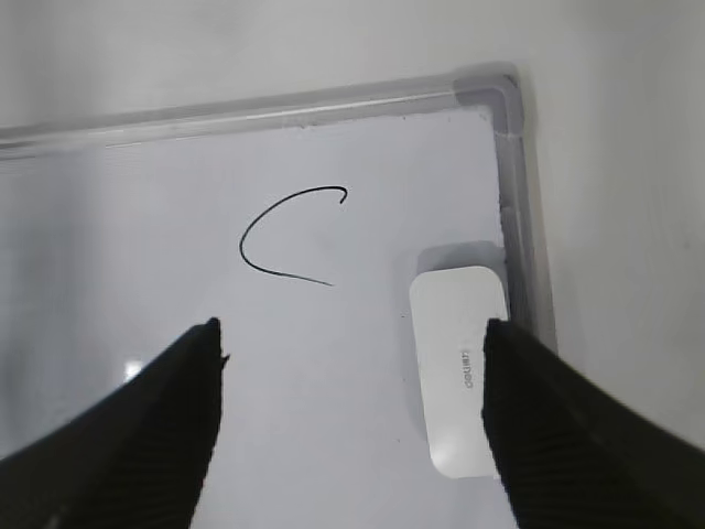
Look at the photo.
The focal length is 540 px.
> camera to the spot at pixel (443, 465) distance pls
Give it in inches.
That's 13.6 inches.
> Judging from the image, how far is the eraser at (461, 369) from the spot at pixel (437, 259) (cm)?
Approximately 8.1 centimeters.
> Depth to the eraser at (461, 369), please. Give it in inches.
Roughly 13.5 inches.
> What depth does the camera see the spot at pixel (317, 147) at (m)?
It's 0.406 meters away.
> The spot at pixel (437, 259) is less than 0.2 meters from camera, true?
No
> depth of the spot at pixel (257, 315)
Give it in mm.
I'd say 404 millimeters.
